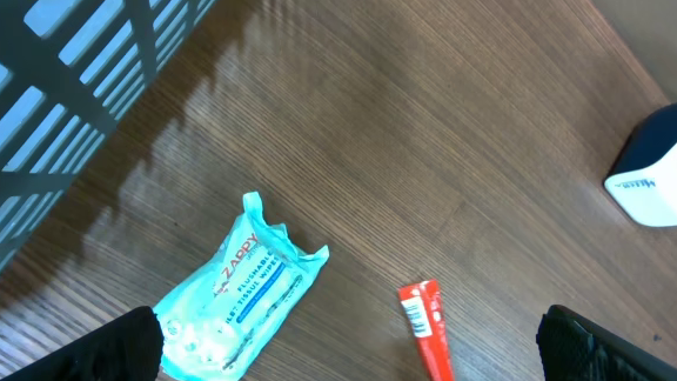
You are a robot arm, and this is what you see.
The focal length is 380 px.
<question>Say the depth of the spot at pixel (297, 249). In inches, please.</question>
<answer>About 11.0in</answer>
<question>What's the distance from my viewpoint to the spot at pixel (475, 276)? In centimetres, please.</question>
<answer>About 34.6cm</answer>
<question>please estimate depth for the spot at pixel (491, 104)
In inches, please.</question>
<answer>About 14.2in</answer>
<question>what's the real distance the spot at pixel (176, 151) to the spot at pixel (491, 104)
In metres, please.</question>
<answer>About 0.281m</answer>
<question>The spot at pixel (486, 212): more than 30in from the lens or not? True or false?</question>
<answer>False</answer>
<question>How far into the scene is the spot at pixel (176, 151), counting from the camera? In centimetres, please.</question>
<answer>About 27.2cm</answer>
